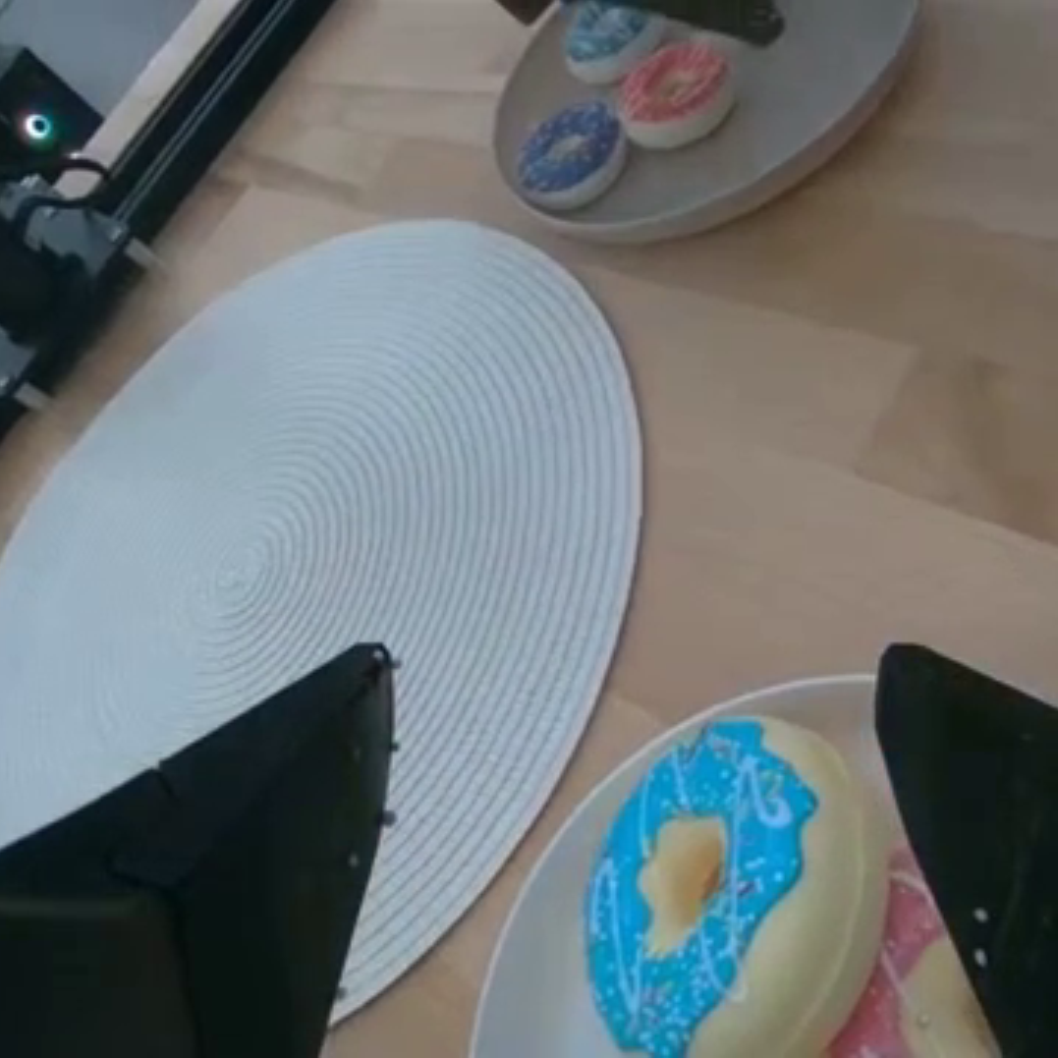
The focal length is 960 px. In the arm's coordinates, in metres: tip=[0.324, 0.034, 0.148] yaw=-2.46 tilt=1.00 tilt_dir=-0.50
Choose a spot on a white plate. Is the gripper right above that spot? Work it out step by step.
White plate: at (523, 997)
Where the gripper would land: (961, 896)
Offset right in the image ≈ -0.114 m
Offset up in the image ≈ -0.018 m
Image right, in the arm's axes = (cos(yaw), sin(yaw)) = (cos(-2.46), sin(-2.46)) = (-0.777, -0.630)
Image up, in the arm's axes = (-sin(yaw), cos(yaw)) = (0.630, -0.777)
Move = offset right · image right + offset up · image up = -0.114 · (-0.777, -0.630) + (-0.018) · (0.630, -0.777) = (0.077, 0.086) m
Target = tip + move = (0.324, 0.034) + (0.077, 0.086) = (0.401, 0.120) m
Distance to move = √(0.077² + 0.086²) = 0.115 m
Lined up (within 0.02 m)? 0.115 ≥ 0.02, so no
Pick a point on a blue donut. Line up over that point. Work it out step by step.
Blue donut: at (567, 148)
Where the gripper would land: (961, 896)
Offset right in the image ≈ -0.095 m
Offset up in the image ≈ 0.306 m
Image right, in the arm's axes = (cos(yaw), sin(yaw)) = (cos(-2.46), sin(-2.46)) = (-0.777, -0.630)
Image up, in the arm's axes = (-sin(yaw), cos(yaw)) = (0.630, -0.777)
Move = offset right · image right + offset up · image up = -0.095 · (-0.777, -0.630) + 0.306 · (0.630, -0.777) = (0.267, -0.178) m
Target = tip + move = (0.324, 0.034) + (0.267, -0.178) = (0.591, -0.144) m
Distance to move = √(0.267² + (-0.178)²) = 0.321 m
Already lined up (within 0.02 m)? 0.321 ≥ 0.02, so no
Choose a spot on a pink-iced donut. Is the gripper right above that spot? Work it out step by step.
Pink-iced donut: at (673, 95)
Where the gripper would land: (961, 896)
Offset right in the image ≈ -0.044 m
Offset up in the image ≈ 0.303 m
Image right, in the arm's axes = (cos(yaw), sin(yaw)) = (cos(-2.46), sin(-2.46)) = (-0.777, -0.630)
Image up, in the arm's axes = (-sin(yaw), cos(yaw)) = (0.630, -0.777)
Move = offset right · image right + offset up · image up = -0.044 · (-0.777, -0.630) + 0.303 · (0.630, -0.777) = (0.225, -0.208) m
Target = tip + move = (0.324, 0.034) + (0.225, -0.208) = (0.549, -0.174) m
Distance to move = √(0.225² + (-0.208)²) = 0.306 m
Lined up (within 0.02 m)? 0.306 ≥ 0.02, so no
